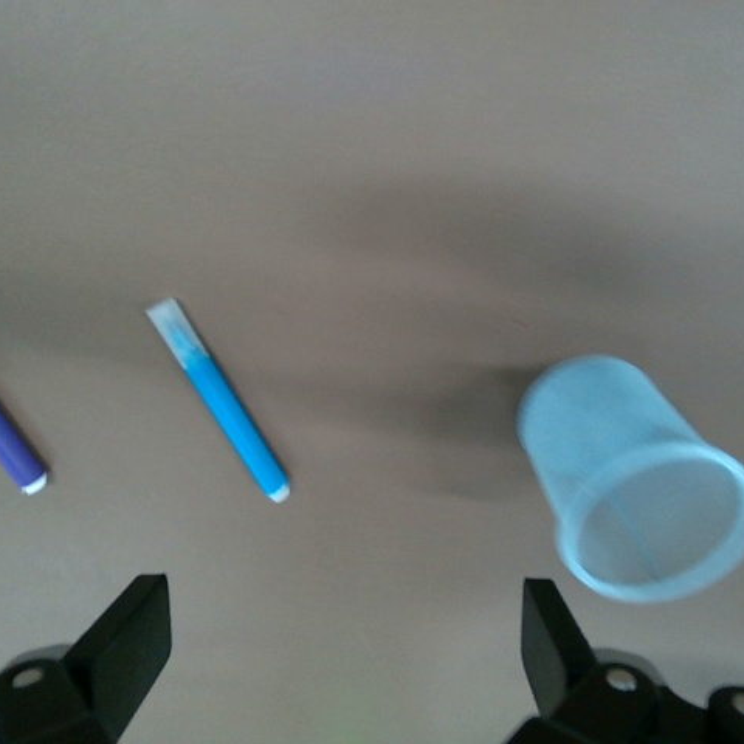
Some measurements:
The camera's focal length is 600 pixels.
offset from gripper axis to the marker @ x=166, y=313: 101 millimetres to the left, 74 millimetres up.
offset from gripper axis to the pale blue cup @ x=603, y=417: 114 millimetres to the right, 24 millimetres up.
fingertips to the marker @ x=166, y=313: 193 millimetres.
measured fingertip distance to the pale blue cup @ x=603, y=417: 173 millimetres.
